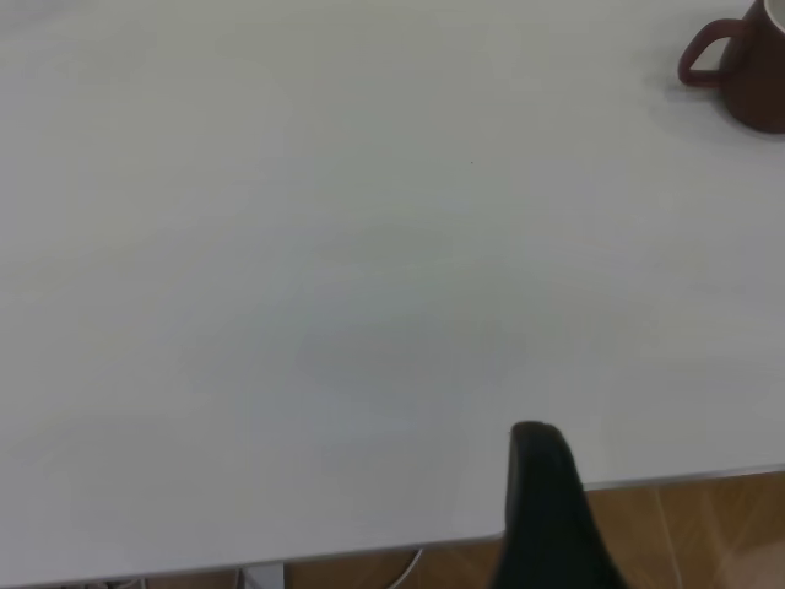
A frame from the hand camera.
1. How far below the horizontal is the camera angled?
66°.
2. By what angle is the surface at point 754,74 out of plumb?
0°.
